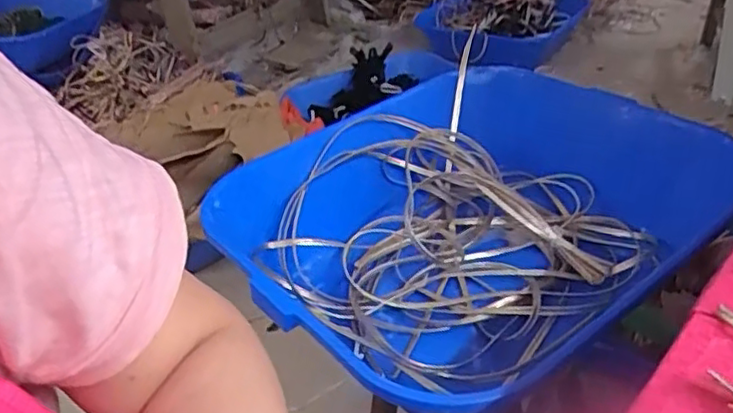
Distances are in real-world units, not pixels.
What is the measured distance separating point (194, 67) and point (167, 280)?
2.444m

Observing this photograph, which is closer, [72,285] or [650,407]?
[72,285]

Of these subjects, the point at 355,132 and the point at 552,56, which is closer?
the point at 355,132

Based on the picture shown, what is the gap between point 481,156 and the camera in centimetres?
108.6

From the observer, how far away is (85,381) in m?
0.268

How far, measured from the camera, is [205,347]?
0.967 feet

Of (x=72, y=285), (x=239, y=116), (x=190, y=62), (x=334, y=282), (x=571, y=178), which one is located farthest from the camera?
(x=190, y=62)

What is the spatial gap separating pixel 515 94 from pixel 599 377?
2.053 feet

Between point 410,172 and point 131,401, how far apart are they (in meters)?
0.817

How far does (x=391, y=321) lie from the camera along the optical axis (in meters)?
0.886

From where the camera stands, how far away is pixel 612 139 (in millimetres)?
1023

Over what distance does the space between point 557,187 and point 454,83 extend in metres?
0.275

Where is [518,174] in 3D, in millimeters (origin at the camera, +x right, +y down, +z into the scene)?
(257, -54, 1115)

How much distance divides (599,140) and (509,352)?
42.0cm

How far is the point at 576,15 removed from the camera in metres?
2.713

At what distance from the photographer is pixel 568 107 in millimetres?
1045

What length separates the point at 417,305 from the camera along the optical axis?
89.3 centimetres

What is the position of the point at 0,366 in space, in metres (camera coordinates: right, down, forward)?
(-0.136, 0.059, 0.244)

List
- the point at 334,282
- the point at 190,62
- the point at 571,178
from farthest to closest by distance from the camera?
the point at 190,62 > the point at 571,178 > the point at 334,282

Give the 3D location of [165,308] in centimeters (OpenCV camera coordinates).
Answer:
(-8.4, 4.2, 27.3)

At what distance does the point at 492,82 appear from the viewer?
1.154m

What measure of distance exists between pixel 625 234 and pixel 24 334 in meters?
0.873
